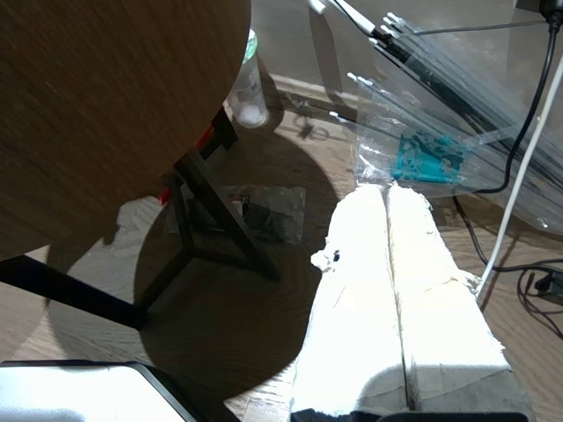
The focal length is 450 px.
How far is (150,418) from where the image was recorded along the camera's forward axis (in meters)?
0.43

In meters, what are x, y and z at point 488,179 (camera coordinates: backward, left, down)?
(-0.585, -0.285, -0.044)

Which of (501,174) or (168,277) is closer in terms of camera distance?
(501,174)

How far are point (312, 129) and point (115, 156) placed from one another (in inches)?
23.62

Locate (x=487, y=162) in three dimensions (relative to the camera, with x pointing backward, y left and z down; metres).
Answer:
(-0.568, -0.275, -0.066)

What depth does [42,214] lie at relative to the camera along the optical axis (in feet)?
0.91

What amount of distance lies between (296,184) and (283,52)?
223 millimetres

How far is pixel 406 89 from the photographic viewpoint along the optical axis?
1.888 feet

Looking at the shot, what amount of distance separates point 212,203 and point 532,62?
1.411 feet

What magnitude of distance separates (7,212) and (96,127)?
0.226 feet

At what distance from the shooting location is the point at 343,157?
810mm

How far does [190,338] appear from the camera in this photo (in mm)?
714

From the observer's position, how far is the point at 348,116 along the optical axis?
0.81 m

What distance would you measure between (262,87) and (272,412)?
56.2 centimetres

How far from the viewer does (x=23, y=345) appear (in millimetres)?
763

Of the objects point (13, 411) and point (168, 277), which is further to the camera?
point (168, 277)

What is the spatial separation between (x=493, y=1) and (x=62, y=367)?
599 millimetres

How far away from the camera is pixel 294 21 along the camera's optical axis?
660 mm

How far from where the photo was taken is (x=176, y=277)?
2.474 feet

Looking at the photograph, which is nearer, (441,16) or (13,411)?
(13,411)

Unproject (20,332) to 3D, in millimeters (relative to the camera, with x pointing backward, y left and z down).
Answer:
(-772, 418, 197)

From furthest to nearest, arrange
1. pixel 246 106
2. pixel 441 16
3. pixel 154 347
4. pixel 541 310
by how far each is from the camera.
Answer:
1. pixel 246 106
2. pixel 154 347
3. pixel 541 310
4. pixel 441 16

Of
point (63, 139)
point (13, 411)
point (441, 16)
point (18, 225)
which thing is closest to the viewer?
point (63, 139)
